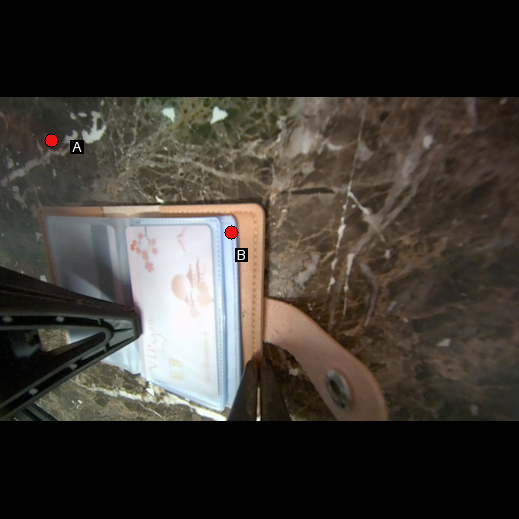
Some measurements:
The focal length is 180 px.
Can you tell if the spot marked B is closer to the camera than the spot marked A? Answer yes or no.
Yes
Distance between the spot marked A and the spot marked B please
14.7 cm
